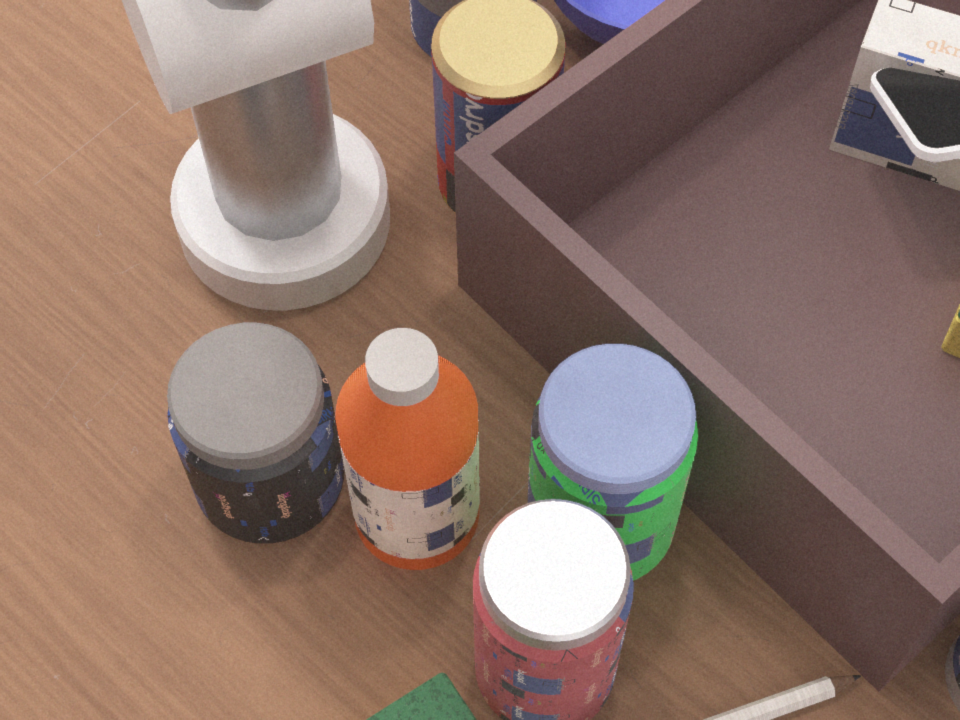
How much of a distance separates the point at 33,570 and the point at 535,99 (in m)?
0.34

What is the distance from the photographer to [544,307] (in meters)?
0.79

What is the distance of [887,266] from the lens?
0.86 m

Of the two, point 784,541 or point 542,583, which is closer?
point 542,583

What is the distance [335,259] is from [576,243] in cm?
15.4

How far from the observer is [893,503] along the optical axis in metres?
0.80

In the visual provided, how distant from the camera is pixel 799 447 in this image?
68.1 cm

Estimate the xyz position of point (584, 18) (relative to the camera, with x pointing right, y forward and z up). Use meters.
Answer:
(0.058, 0.887, 0.189)

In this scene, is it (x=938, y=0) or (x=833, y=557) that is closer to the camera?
(x=833, y=557)

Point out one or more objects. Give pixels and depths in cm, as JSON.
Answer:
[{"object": "bottle", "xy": [410, 452], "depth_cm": 68.0}]

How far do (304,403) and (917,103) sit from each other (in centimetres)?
34.3

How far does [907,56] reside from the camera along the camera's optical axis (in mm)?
816

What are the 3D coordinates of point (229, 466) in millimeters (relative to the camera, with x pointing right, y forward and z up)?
(-112, 713, -47)

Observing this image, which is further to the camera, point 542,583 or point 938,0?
point 938,0

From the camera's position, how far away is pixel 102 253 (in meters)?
0.87

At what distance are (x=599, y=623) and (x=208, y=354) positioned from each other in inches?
8.78

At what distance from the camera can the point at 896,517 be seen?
0.79 m

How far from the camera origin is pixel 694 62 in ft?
2.77
